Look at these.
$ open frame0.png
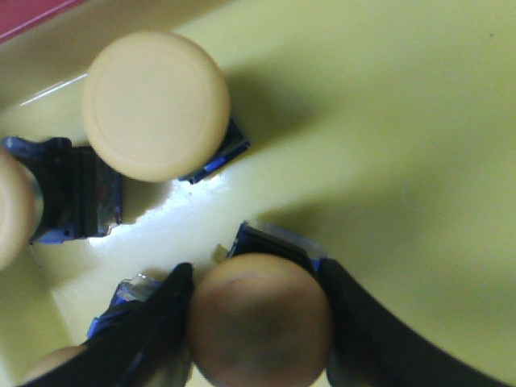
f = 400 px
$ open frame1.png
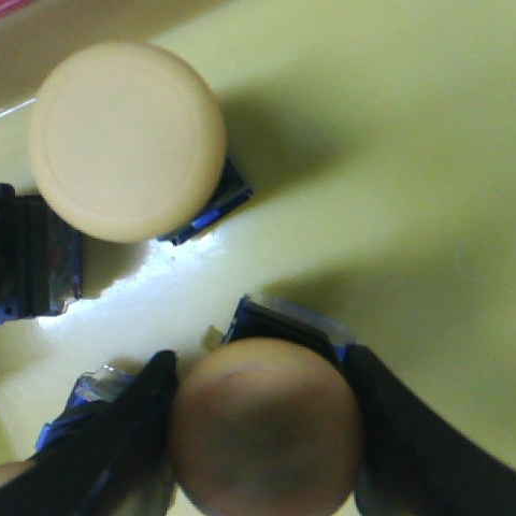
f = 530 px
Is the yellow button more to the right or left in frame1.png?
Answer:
left
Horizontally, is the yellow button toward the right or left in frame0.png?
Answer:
left
